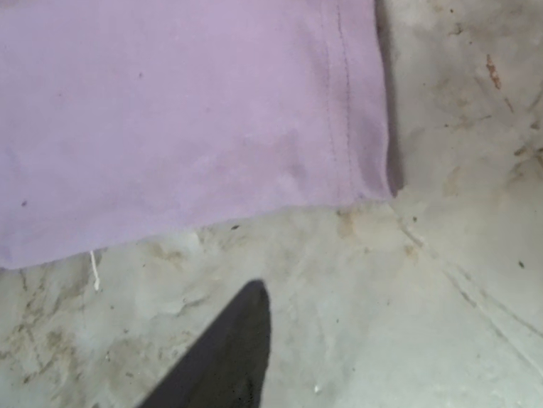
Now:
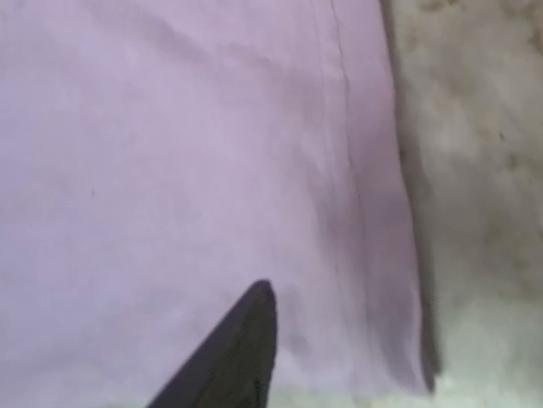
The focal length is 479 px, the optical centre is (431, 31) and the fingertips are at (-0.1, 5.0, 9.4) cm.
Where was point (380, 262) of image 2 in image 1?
[359, 105]
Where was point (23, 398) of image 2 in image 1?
[78, 239]
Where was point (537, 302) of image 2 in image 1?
[472, 129]
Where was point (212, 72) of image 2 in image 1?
out of view
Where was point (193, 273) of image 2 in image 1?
[218, 129]
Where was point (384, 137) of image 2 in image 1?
[366, 15]
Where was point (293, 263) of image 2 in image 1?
[295, 111]
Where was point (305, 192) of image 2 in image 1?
[306, 56]
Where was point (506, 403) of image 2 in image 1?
[447, 204]
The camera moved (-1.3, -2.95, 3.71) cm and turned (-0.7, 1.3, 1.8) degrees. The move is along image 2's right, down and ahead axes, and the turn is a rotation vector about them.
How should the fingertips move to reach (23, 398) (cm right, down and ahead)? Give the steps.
Match in image 1: (78, 239)
Lens distortion: small
With the camera's turn undone = (78, 239) rotated by (0.7, -1.3, -1.8) degrees = (70, 247)
Shift in y = 247 − 398 = -151 px
Pixels from centre = 247 − 31 = 216 px
Depth = (focal length × move down − pixels from centre × move ahead) ÷ shift = (479 × (-2.95) − 216 × 3.71) ÷ (-151) = (-1413.05 − 801.36) ÷ (-151) = -2214.41 ÷ (-151) = 14.7 cm
Right of the camera ≈ -12.6 cm
Down from the camera ≈ 10.6 cm
Offset = (right, down, depth) − fingertips = (-12.6, 10.6, 14.7) − (-0.1, 5.0, 9.4) = (-12.5, 5.6, 5.3) cm
Between the fingers? no
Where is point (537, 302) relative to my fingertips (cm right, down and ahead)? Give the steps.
Match in image 1: (472, 129)
Lens distortion: small
With the camera's turn undone = (472, 129) rotated by (0.7, -1.3, -1.8) degrees = (464, 122)
Shift in y = 122 − 302 = -180 px
Pixels from centre = 122 − 31 = 91 px
Depth = (focal length × move down − pixels from centre × move ahead) ÷ shift = (479 × (-2.95) − 91 × 3.71) ÷ (-180) = (-1413.05 − 337.61) ÷ (-180) = -1750.66 ÷ (-180) = 9.7 cm
Right of the camera ≈ 2.2 cm
Down from the camera ≈ 5.2 cm
Offset = (right, down, depth) − fingertips = (2.2, 5.2, 9.7) − (-0.1, 5.0, 9.4) = (2.3, 0.2, 0.3) cm
Between the fingers? maybe
